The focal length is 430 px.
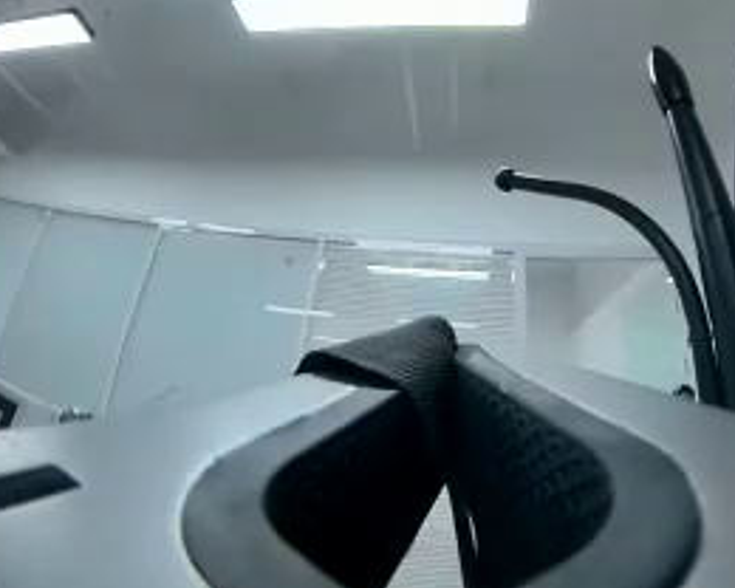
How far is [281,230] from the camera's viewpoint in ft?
8.579

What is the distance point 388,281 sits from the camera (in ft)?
7.806

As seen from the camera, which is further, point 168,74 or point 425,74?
point 168,74

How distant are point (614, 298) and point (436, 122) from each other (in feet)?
5.136

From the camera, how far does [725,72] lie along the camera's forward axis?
154.2 cm

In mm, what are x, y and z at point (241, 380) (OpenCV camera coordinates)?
(-659, 465, 2380)

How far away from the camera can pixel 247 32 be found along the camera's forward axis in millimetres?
2556

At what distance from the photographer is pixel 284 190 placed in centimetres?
269.8

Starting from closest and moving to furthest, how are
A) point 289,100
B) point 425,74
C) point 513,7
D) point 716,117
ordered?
point 513,7 < point 716,117 < point 425,74 < point 289,100

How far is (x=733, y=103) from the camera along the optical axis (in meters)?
1.543

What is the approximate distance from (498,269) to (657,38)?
1.760m

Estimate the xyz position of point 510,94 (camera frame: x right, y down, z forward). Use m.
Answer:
(0.938, -1.302, 2.511)

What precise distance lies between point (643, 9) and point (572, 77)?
654mm

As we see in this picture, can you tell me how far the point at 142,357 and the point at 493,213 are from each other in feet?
7.177

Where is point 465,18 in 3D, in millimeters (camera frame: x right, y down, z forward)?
(337, -1009, 1324)

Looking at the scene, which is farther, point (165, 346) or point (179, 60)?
point (179, 60)

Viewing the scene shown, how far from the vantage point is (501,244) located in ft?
7.541

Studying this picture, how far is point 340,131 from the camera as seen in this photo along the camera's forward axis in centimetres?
272.7

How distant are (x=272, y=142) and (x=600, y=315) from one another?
2356 mm

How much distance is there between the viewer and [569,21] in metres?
1.957

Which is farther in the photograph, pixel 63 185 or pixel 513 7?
pixel 63 185

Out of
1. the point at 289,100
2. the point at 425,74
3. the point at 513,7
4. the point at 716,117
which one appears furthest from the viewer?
the point at 289,100

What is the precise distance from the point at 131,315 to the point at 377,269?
153.1 cm
